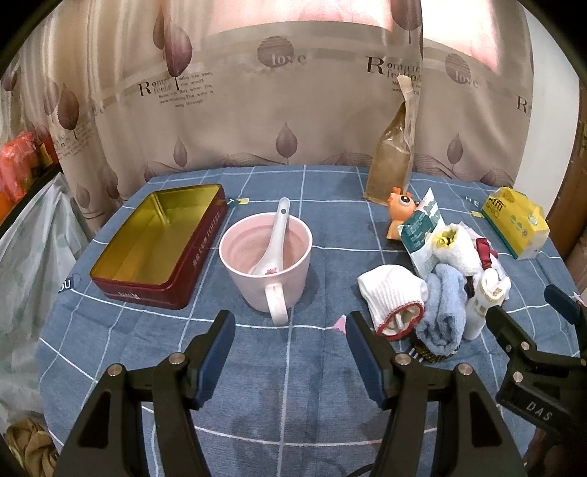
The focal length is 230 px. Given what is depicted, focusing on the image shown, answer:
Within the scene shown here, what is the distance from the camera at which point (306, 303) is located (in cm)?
25.6

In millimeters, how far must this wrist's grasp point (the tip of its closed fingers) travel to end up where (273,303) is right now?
54

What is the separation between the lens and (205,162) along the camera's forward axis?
52.5cm

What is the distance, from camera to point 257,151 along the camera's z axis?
0.507 meters

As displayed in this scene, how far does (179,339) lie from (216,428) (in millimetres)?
114

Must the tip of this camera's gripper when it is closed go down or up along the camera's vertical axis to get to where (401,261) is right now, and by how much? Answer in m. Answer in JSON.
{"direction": "up", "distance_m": 0.023}

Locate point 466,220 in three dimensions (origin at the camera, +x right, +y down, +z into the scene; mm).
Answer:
(359, -65, 348)

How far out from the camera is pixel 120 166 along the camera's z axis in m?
0.485

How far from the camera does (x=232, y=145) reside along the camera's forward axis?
493mm

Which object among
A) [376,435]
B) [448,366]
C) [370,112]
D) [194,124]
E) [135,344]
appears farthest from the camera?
[194,124]

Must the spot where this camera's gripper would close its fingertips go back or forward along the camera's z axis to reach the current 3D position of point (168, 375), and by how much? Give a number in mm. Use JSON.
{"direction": "back", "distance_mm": 69}

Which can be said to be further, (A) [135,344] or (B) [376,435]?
(A) [135,344]

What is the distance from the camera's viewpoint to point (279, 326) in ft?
0.772

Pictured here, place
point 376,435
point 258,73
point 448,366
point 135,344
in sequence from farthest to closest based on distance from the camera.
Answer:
point 258,73, point 135,344, point 448,366, point 376,435

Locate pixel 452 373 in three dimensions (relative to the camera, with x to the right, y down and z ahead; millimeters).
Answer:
(63, 47, 60)

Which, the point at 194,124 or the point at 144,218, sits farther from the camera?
the point at 194,124

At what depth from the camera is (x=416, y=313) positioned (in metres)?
0.190

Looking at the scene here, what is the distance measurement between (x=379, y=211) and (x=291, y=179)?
0.646 ft

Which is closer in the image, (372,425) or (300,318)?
(372,425)

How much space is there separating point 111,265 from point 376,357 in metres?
0.395

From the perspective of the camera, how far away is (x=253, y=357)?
21.0 centimetres

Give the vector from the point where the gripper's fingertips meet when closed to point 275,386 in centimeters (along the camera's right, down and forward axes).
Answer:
(-1.3, 9.1, 5.5)

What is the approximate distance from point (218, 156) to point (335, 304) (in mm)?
464

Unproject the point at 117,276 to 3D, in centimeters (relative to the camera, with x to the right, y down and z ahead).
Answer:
(-28.9, 4.0, 29.8)

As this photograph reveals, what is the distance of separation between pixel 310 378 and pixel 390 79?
1.782 feet

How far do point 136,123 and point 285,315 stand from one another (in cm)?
63.8

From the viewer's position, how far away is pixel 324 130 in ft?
1.514
